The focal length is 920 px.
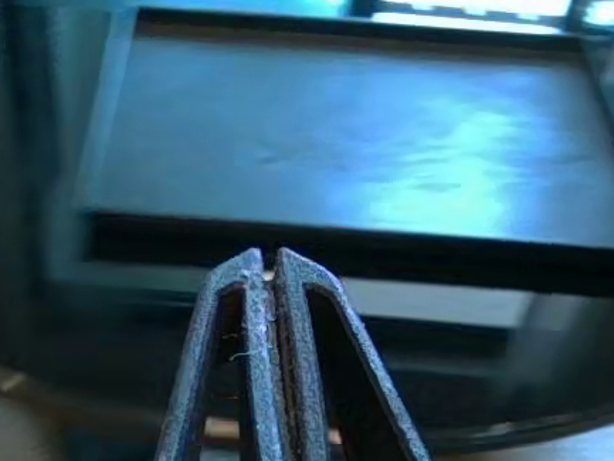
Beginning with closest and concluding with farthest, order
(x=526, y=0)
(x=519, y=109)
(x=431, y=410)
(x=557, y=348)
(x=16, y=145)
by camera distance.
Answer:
(x=431, y=410), (x=557, y=348), (x=16, y=145), (x=519, y=109), (x=526, y=0)

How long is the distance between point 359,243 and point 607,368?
0.153 metres

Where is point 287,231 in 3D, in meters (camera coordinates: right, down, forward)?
(-0.014, 0.002, 0.551)

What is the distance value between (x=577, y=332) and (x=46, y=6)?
0.470 meters

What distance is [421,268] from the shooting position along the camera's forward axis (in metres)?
0.561

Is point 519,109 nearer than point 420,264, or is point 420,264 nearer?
point 420,264

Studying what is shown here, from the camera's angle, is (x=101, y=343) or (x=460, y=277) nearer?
(x=101, y=343)

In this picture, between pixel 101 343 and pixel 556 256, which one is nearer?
pixel 101 343

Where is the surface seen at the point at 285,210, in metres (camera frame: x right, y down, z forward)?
(-0.015, -0.011, 0.575)

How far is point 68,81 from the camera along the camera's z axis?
0.659 meters

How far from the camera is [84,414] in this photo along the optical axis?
17.49 inches

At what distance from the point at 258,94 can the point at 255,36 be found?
7.7 cm

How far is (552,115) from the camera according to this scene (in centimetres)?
69.4

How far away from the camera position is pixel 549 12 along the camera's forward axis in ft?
2.720

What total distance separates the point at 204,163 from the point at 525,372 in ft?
0.772

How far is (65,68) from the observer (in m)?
0.669

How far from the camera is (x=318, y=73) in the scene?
0.698 metres

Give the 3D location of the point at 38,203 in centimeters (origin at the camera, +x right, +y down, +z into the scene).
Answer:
(-16.4, -1.6, 55.4)

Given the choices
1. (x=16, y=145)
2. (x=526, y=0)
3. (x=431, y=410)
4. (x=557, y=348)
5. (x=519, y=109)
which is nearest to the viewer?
(x=431, y=410)

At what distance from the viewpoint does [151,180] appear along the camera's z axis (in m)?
0.579

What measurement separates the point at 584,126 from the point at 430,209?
0.158 meters

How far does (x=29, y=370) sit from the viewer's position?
17.93 inches

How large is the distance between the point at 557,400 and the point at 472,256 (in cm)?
11.0
